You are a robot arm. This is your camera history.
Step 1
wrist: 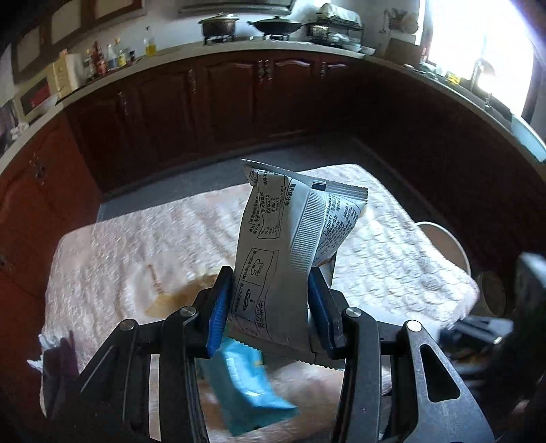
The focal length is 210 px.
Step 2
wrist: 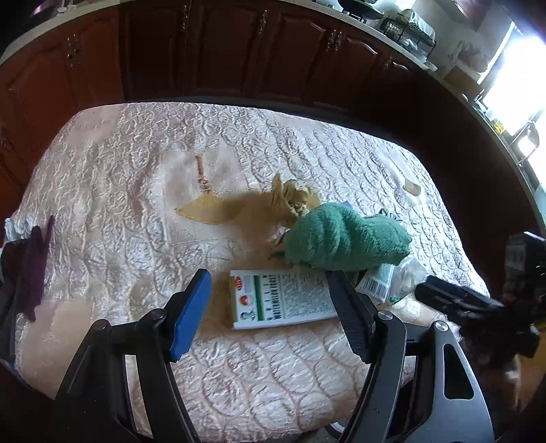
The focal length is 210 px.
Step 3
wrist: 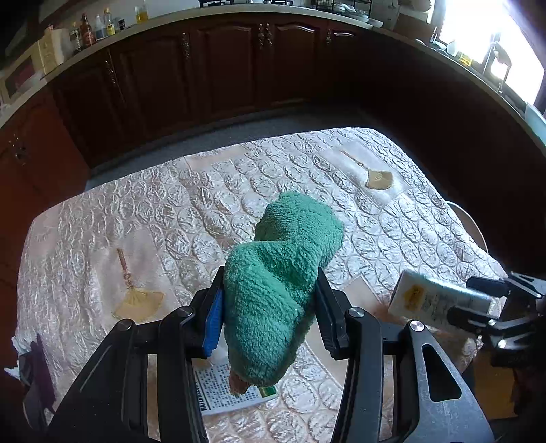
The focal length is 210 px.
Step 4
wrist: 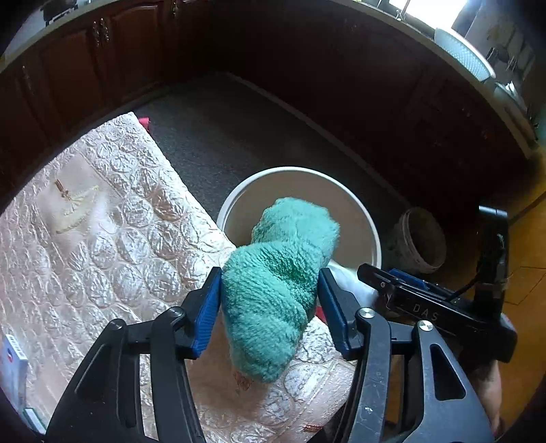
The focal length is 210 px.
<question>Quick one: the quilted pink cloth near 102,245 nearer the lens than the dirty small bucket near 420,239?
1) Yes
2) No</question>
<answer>1)</answer>
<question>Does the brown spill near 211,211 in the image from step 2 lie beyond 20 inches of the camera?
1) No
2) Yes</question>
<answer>1)</answer>
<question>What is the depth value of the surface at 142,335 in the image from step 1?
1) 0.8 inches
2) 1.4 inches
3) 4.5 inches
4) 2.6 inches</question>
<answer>4)</answer>
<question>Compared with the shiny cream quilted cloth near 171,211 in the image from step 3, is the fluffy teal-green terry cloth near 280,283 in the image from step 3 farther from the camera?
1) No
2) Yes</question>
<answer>1)</answer>
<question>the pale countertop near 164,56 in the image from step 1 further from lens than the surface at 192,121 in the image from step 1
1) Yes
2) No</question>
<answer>2)</answer>
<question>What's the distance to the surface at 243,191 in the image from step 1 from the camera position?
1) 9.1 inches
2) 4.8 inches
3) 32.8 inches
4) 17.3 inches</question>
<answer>4)</answer>
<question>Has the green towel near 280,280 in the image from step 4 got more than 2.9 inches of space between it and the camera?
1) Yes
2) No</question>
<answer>1)</answer>
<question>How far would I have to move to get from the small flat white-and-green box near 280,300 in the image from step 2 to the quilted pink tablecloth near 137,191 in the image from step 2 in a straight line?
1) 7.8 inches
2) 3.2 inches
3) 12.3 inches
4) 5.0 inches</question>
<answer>1)</answer>
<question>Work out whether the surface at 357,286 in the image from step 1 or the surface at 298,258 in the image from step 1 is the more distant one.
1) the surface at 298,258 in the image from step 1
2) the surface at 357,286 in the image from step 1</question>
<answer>2)</answer>
